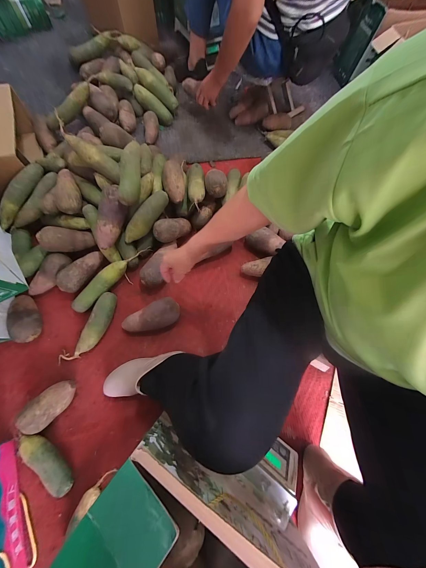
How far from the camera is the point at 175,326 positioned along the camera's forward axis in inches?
26.55

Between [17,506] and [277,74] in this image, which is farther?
[277,74]

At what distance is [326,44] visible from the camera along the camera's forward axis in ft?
2.283

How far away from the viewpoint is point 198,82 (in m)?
0.904

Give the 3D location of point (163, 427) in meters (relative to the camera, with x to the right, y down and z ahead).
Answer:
(-0.095, 0.275, 0.399)

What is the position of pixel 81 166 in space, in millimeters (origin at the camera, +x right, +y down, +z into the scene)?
(-422, -374, 677)

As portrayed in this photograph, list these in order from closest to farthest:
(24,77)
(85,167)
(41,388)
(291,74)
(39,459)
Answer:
(39,459)
(41,388)
(85,167)
(291,74)
(24,77)

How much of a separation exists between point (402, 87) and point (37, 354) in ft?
2.920

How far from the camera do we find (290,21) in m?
0.659

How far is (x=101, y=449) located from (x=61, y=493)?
0.111 metres

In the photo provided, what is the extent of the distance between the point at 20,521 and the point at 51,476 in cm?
14.0

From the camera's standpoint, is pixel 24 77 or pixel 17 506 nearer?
pixel 17 506

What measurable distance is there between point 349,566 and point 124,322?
691mm

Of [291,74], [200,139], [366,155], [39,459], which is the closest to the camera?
[366,155]

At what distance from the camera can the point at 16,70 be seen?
105.0 cm

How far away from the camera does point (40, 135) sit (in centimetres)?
85.5

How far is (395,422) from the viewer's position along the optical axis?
383mm

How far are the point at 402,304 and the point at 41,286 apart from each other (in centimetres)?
85.1

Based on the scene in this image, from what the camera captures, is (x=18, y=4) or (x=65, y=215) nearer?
(x=65, y=215)

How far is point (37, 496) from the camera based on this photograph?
0.523 meters

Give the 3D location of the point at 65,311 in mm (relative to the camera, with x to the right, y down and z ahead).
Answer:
(-482, 91, 679)

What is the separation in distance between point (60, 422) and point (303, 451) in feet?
2.156

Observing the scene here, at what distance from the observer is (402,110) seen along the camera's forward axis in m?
0.142
